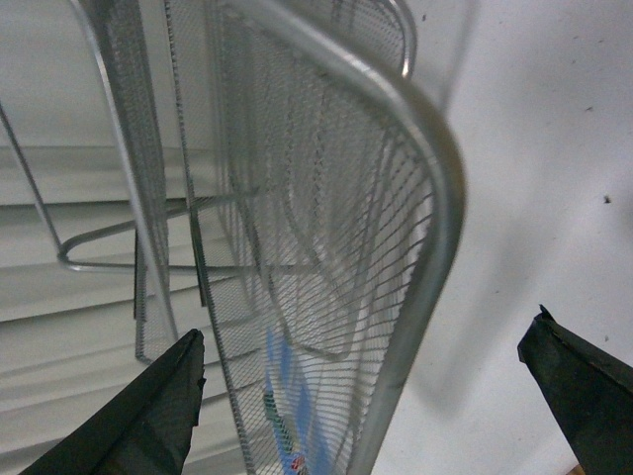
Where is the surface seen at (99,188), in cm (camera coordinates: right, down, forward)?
(-25.9, -6.4, 46.6)

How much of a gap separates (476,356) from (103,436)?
190 millimetres

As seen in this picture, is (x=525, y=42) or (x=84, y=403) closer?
(x=525, y=42)

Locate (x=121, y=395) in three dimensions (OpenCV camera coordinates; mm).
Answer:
(-37, 29, 74)

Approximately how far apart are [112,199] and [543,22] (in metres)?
0.470

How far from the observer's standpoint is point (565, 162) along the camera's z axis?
146mm

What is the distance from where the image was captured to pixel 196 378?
93mm

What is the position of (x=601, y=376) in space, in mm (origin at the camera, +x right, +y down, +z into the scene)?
(56, 26, 77)

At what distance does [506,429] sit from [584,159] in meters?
0.136

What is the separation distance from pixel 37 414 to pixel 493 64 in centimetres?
82.0

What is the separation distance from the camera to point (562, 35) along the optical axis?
13.9 centimetres

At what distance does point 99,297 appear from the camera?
0.555 metres

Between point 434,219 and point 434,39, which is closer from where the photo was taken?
point 434,219

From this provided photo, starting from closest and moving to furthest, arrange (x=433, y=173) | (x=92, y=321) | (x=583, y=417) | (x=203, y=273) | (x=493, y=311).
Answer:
(x=433, y=173) → (x=583, y=417) → (x=493, y=311) → (x=203, y=273) → (x=92, y=321)

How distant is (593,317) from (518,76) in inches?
3.87

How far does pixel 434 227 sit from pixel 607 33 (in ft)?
0.378

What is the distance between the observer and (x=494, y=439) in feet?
0.675

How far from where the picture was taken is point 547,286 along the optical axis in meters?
0.161

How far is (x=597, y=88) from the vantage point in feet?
0.430

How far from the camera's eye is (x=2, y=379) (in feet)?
1.916

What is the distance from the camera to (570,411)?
8.7 cm

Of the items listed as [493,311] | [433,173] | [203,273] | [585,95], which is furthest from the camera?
[203,273]

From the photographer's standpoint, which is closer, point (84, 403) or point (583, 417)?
point (583, 417)
